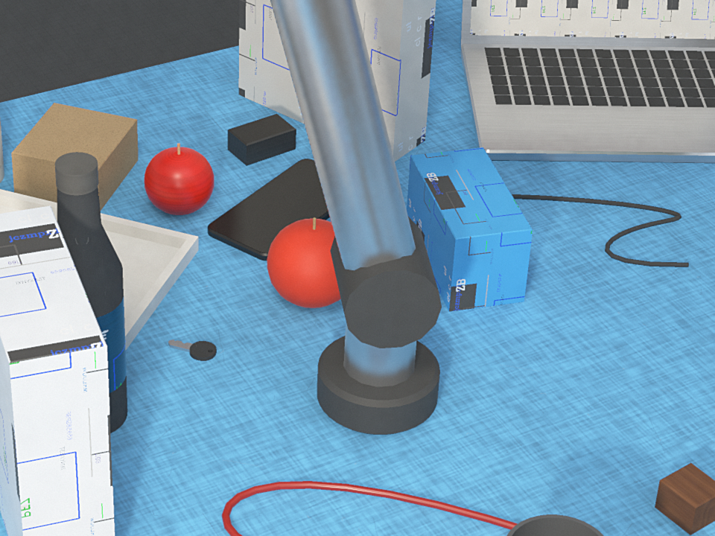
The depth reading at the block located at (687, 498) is 1.39 metres.
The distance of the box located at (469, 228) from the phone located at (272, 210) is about 0.21 metres.
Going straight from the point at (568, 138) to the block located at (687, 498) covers 0.52 metres.
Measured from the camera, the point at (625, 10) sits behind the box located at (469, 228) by 0.38 metres.
